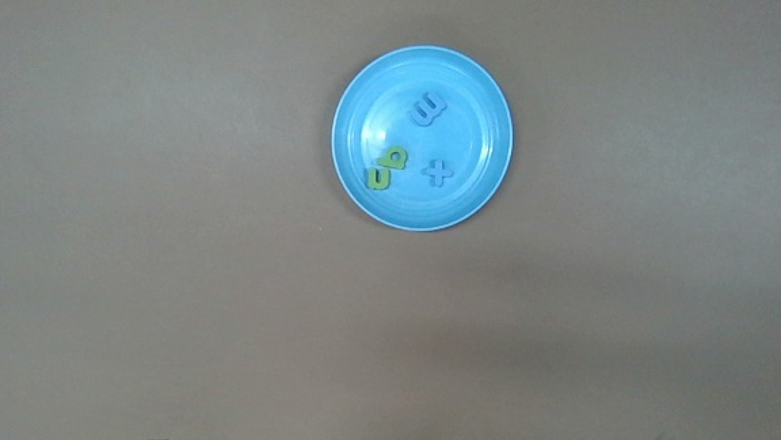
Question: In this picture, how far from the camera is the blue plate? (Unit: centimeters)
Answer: Roughly 57.7 centimeters from the viewpoint.

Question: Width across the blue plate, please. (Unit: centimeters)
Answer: Around 20.1 centimeters, I'd say.

